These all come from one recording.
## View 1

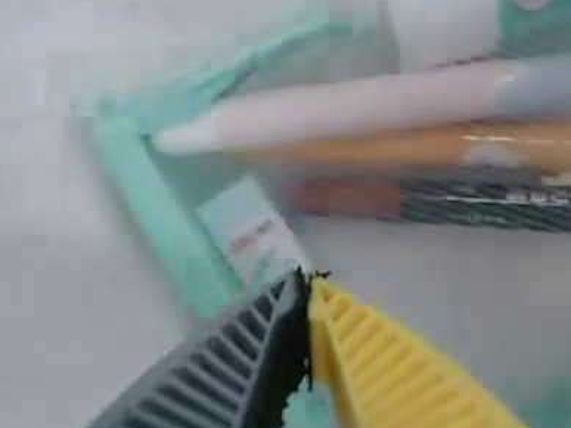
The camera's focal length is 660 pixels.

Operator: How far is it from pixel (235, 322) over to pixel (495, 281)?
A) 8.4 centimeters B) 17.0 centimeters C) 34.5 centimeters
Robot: A)
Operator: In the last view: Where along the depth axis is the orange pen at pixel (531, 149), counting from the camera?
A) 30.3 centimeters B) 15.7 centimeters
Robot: B)
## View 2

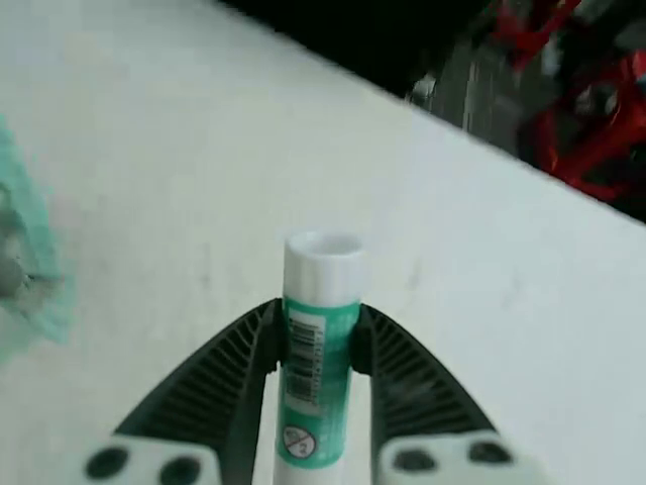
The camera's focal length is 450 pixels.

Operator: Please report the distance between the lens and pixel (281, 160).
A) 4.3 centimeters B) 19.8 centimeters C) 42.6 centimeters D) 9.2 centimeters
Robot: C)
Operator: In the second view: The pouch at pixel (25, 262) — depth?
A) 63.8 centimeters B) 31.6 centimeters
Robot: B)
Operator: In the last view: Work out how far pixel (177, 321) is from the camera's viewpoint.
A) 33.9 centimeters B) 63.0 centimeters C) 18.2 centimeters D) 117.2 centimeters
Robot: A)
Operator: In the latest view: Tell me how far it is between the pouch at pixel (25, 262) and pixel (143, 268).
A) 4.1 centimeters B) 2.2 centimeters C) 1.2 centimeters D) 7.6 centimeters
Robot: D)
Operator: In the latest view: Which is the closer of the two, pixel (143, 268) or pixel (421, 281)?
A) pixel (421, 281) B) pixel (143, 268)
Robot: B)
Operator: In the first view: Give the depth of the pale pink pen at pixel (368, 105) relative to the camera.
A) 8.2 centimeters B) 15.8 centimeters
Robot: B)
